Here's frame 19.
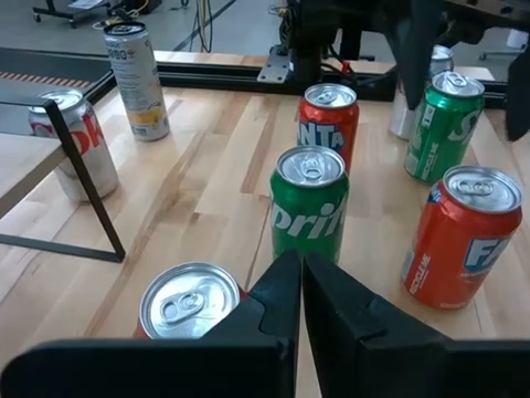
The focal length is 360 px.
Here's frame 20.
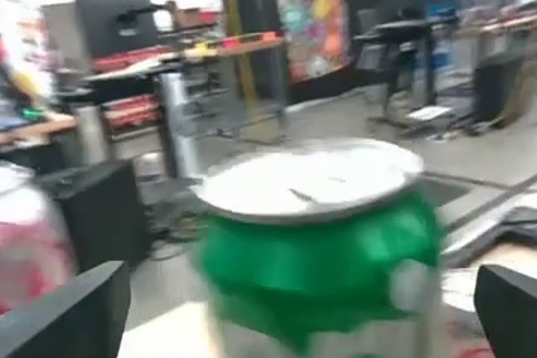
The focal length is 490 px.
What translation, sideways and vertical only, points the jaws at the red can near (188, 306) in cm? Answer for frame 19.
5.4 cm left, 6.4 cm down.
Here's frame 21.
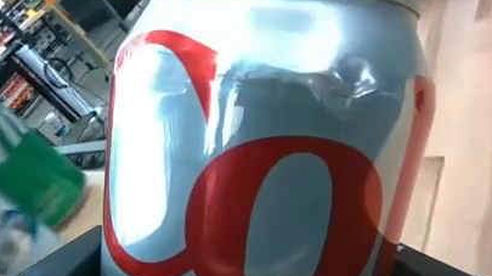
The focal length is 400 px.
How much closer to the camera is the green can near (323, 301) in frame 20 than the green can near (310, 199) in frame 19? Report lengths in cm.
15.7 cm.
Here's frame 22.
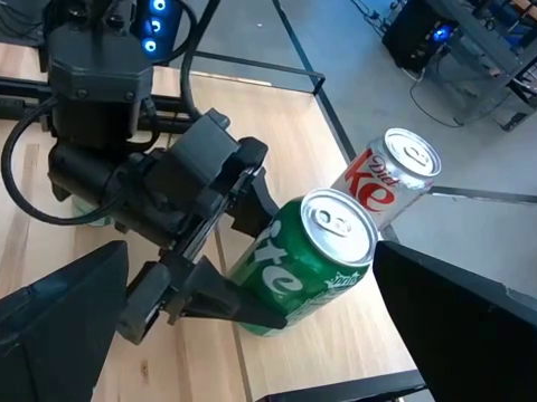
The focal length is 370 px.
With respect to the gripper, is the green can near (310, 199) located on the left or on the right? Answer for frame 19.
Right.
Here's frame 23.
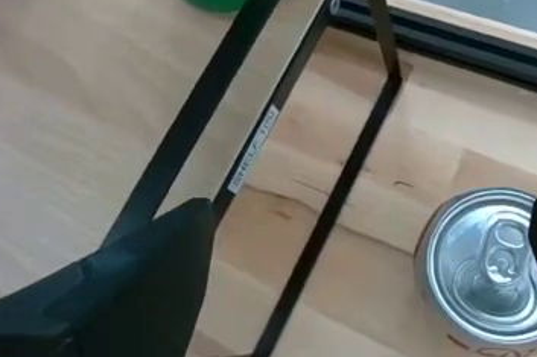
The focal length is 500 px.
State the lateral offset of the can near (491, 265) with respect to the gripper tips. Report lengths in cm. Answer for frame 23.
4.5 cm right.
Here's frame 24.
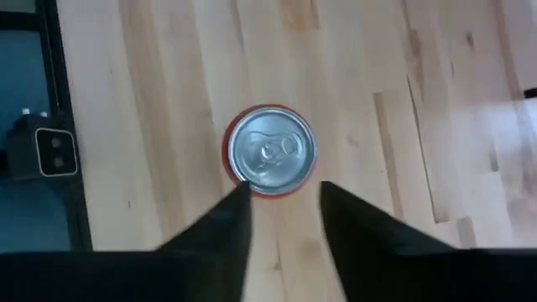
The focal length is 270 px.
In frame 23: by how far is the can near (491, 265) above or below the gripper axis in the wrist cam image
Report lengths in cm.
4.9 cm down.
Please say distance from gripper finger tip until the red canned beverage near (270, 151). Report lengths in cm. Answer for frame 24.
6.2 cm.
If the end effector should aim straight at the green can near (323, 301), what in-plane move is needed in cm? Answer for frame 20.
0.5 cm right, 0.7 cm down.
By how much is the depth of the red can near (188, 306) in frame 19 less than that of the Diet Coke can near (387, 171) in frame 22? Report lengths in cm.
10.7 cm.
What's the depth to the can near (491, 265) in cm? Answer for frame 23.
17.7 cm.
